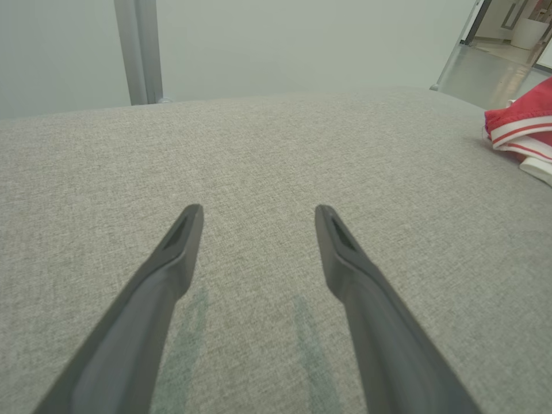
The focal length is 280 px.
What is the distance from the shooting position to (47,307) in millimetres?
110

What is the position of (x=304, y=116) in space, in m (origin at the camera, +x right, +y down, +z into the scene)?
(0.031, -0.098, 0.300)

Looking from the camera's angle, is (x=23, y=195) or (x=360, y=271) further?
(x=23, y=195)

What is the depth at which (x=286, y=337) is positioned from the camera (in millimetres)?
123

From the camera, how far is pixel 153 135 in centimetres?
22.7

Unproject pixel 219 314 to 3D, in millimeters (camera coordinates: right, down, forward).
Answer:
(-25, 48, 124)

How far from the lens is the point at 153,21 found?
48.8 cm

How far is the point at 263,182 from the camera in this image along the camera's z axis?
0.198 meters

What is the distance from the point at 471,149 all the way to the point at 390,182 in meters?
0.148

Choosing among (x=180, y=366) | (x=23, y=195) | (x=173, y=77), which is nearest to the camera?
(x=180, y=366)

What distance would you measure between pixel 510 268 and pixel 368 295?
16.5cm

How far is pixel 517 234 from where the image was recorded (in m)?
0.211

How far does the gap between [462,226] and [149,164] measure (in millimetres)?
224

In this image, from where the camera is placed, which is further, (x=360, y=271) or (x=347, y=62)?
(x=347, y=62)

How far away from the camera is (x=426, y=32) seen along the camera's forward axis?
867 mm

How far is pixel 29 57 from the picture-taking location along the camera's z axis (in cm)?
40.8

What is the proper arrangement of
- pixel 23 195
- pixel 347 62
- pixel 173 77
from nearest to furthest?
pixel 23 195, pixel 173 77, pixel 347 62

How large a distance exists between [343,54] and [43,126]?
751 millimetres

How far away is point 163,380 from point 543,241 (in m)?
0.263

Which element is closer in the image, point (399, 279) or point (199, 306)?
point (199, 306)

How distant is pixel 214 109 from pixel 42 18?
0.381m

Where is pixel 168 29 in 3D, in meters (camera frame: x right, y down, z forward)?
(-0.208, -0.349, 0.512)

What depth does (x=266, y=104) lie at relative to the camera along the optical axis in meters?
0.314
